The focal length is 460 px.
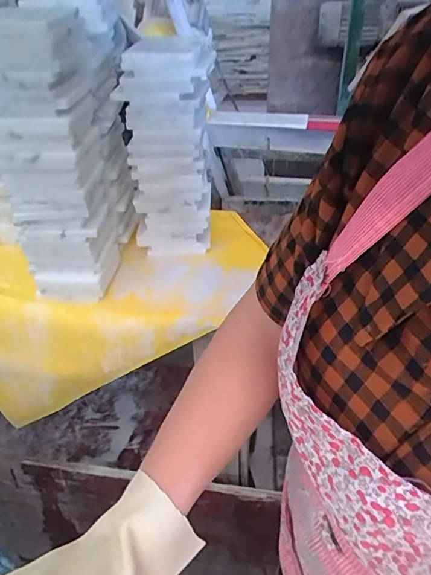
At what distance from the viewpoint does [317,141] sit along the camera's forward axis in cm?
130.4

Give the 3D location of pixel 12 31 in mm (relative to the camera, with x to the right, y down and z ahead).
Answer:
(-257, -325, 582)

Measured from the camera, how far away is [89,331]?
690 mm

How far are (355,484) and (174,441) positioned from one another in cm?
17.1

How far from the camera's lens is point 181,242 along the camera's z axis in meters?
0.771

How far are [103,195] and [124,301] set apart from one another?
164 mm

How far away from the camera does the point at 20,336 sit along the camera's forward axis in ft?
2.367

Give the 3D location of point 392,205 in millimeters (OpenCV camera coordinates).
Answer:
(83, -38, 215)

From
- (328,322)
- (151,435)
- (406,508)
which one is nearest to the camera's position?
(406,508)

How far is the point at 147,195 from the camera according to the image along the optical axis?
0.729m

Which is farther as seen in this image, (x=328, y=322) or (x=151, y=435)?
(x=151, y=435)

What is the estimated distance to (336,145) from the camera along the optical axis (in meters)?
0.242

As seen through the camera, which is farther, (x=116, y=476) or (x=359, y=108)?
(x=116, y=476)

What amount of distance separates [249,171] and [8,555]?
1.382 metres

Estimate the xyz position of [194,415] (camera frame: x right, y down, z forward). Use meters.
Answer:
(-0.017, 0.098, 0.353)

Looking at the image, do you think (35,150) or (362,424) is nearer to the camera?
(362,424)

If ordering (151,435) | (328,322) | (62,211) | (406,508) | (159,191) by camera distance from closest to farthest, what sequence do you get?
(406,508)
(328,322)
(62,211)
(159,191)
(151,435)

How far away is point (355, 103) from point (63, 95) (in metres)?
0.413

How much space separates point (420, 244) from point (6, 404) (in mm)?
730

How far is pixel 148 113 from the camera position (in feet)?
2.144

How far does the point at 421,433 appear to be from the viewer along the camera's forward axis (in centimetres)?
20.8

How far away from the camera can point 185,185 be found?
71.8 centimetres

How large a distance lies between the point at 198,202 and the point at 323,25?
1600 millimetres
